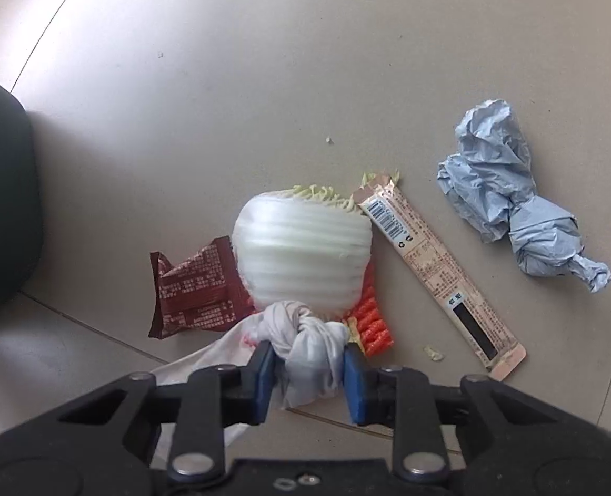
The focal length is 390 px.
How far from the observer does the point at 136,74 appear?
0.290 metres

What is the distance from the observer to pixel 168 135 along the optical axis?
27.8cm

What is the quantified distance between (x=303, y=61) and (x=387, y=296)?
18.6cm

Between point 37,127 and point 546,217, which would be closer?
point 546,217

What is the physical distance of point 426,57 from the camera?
271 mm

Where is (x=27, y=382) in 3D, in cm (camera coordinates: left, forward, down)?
(24.1, 26.1, 11.4)

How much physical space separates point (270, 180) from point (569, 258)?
20.7 cm

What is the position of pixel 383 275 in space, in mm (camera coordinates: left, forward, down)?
(-52, 258, 18)

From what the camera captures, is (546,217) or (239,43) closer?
(546,217)

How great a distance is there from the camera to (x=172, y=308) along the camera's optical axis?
242 mm

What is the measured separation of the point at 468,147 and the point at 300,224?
11.8 centimetres

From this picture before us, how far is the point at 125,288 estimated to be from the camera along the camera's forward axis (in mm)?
265

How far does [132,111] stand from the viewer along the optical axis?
0.285 meters

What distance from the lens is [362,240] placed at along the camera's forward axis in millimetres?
245

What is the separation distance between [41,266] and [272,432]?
231 millimetres

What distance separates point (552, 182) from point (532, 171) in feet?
0.064

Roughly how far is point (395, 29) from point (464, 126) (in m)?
0.120

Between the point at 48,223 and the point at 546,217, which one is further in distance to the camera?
the point at 48,223

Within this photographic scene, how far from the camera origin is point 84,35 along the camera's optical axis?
305 mm

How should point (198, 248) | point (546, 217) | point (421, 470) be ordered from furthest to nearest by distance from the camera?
point (198, 248), point (546, 217), point (421, 470)

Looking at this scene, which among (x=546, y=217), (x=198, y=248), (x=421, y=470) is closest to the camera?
(x=421, y=470)

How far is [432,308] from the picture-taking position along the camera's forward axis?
0.250 metres

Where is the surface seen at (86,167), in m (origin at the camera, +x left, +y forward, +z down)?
(0.180, 0.282, -0.067)
